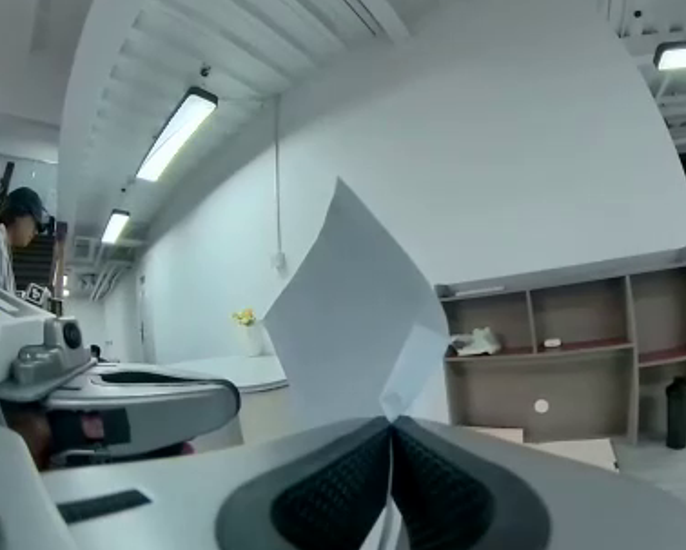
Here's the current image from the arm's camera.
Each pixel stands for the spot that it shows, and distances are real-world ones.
Prompt: How far are the spot at (265, 454) and the spot at (303, 200) from each other? No need to be exact.
Response: 1.6m

Prompt: How far back from the lens is the spot at (256, 84)? No need to be exact.
Response: 1.8m

Prompt: Estimate the camera's range to the spot at (407, 209). No need to be exact.
Response: 1.2m

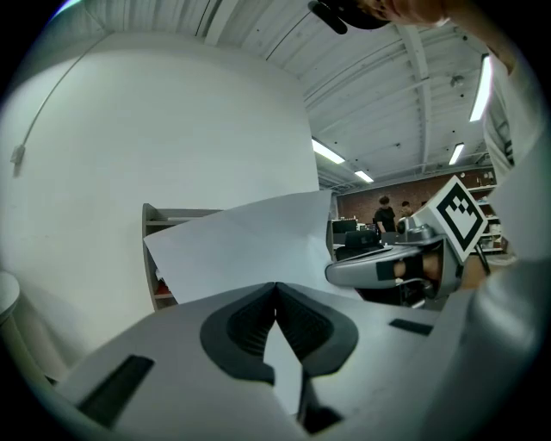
Prompt: How far are the spot at (318, 222) and the spot at (208, 199) from each other? No need to be exact.
Response: 0.5m

Prompt: How far back from the lens is the spot at (286, 172)? No need to be exact.
Response: 0.8m

Prompt: Estimate the camera's range to the spot at (263, 193). No need to be exact.
Response: 0.7m

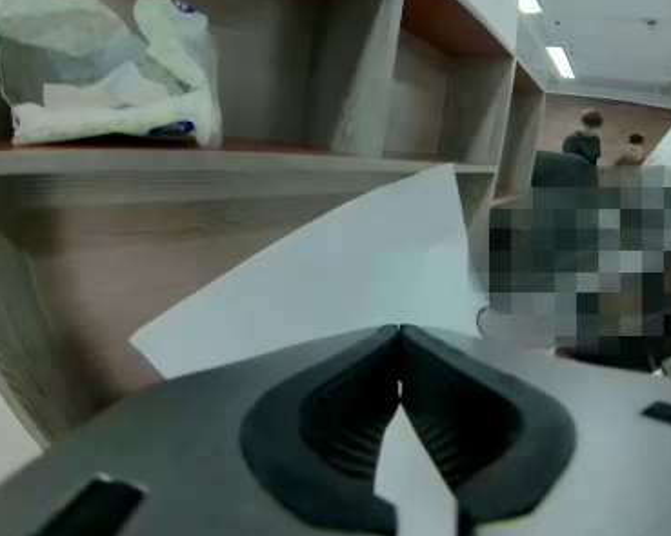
Prompt: How far are the spot at (559, 186) and the spot at (604, 57) from each other? No need to be exact.
Response: 3.7m

Prompt: How far back from the lens is the spot at (642, 48)? No need to be exact.
Response: 1.2m

Prompt: Estimate the camera's range to the spot at (284, 162). No need to be exact.
Response: 0.2m

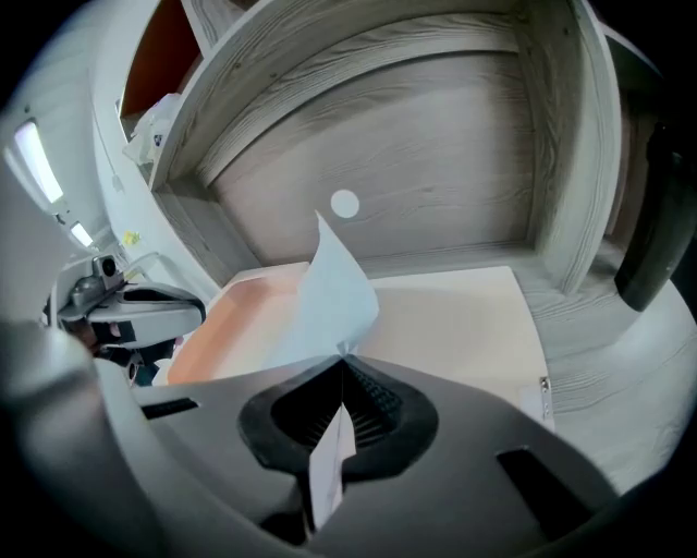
Prompt: How far are the spot at (450, 337) and the spot at (412, 178) from each other? No need to be exact.
Response: 0.2m

Prompt: How far back from the lens is the spot at (412, 178)? No need to be exact.
Response: 0.2m

Prompt: Estimate the camera's range to the spot at (308, 237). No need to be exact.
Response: 0.3m

